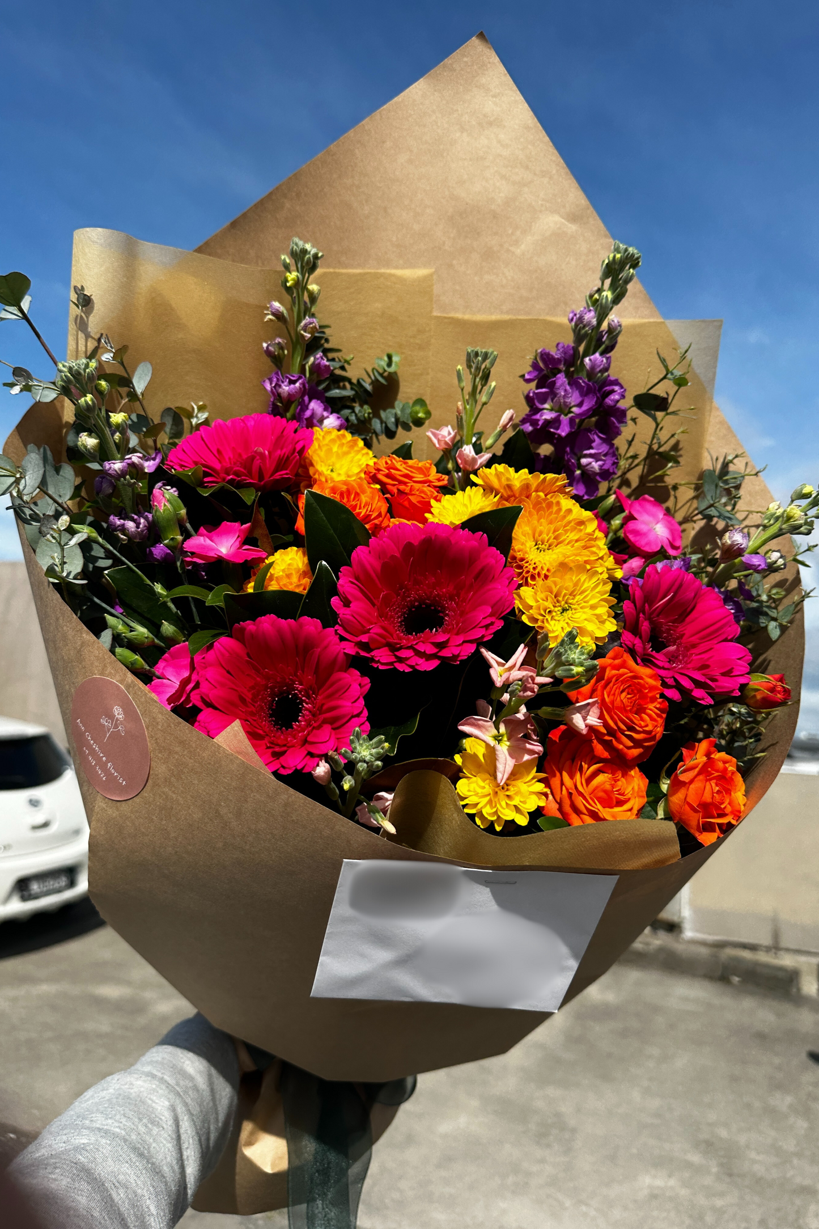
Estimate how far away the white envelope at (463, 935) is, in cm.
54.0
